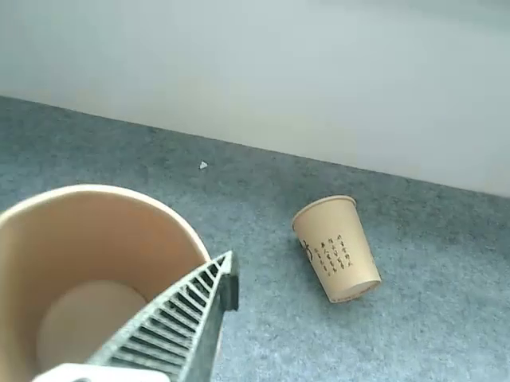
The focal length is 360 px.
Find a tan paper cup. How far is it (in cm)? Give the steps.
Location: (328, 228)
Endpoints: (311, 261), (364, 234)
Size in pixels = sqrt((364 - 311)^2 + (261 - 234)^2) = 59 px
Real size ≈ 6.0 cm
Distance from the camera = focal length * real size / size in pixels = 360 * 6.0 / 59 = 36.6 cm
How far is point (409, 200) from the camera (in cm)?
46.8
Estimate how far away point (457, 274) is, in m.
0.40
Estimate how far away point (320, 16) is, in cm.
39.0
